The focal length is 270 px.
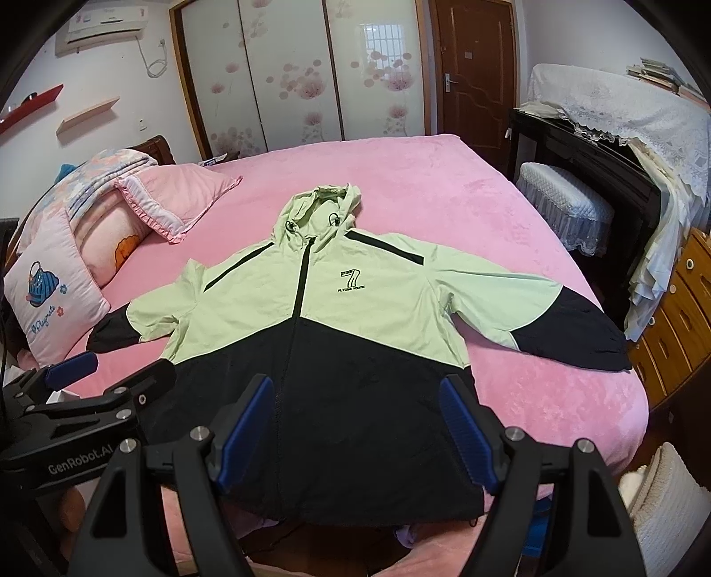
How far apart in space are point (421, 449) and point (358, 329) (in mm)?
210

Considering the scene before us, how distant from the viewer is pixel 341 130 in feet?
6.387

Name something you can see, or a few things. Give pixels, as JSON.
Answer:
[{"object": "drawers", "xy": [676, 319]}]

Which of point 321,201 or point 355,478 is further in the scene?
point 321,201

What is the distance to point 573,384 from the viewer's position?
305 mm

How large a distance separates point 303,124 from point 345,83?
513mm

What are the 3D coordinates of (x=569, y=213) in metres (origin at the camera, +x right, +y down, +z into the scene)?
(1.007, -0.438, 0.939)

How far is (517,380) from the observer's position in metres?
0.337

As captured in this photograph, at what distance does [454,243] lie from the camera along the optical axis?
1.872 feet

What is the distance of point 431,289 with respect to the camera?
451mm

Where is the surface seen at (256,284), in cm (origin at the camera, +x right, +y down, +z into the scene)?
(-21.2, -4.4, 54.4)

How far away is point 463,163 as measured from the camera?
3.119 ft

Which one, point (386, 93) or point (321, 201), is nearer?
point (321, 201)

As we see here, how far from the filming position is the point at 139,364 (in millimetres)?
425

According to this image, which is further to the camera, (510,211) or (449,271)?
(510,211)

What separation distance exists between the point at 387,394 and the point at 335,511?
0.174 meters

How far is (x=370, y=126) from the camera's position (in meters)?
1.902

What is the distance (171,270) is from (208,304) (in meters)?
0.287
